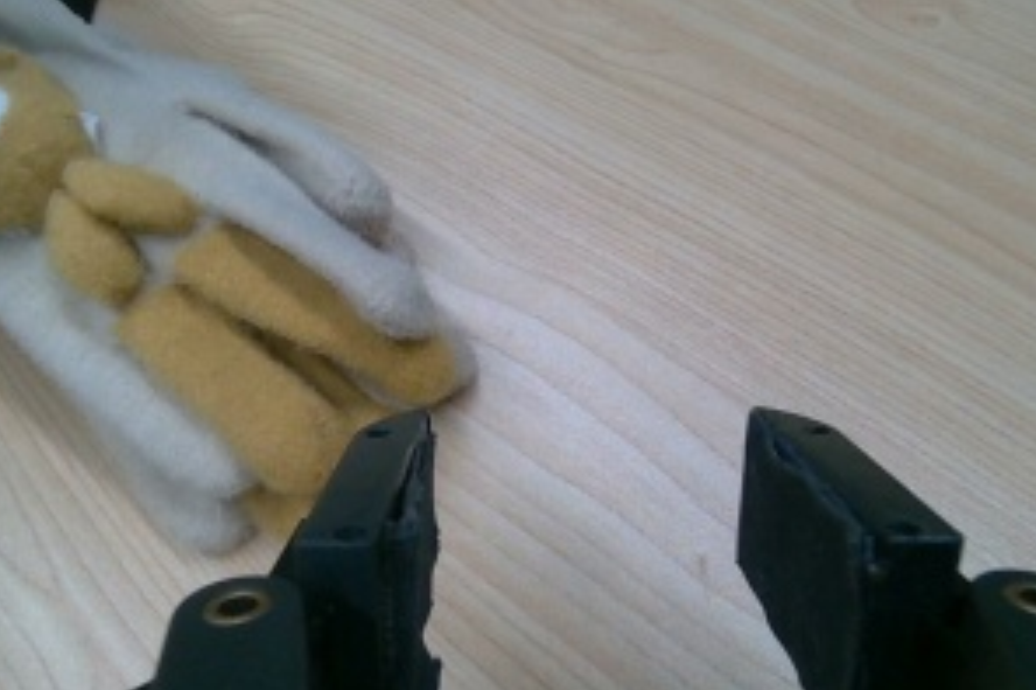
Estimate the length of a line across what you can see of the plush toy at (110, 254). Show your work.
True size: about 8.2 cm
Opposite edges: (15, 334), (282, 113)
Apparent size = sqrt((282 - 15)^2 + (334 - 113)^2) = 347 px
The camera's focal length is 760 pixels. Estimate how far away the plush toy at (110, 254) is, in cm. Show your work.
Depth = focal length * true size / apparent size = 760 * 8.2 / 347 = 18.0 cm
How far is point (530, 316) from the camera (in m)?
0.200
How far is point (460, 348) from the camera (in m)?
0.191
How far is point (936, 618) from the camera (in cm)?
7.1
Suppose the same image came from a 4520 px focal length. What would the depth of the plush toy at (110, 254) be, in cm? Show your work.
Depth = focal length * true size / apparent size = 4520 * 8.2 / 347 = 106.8 cm
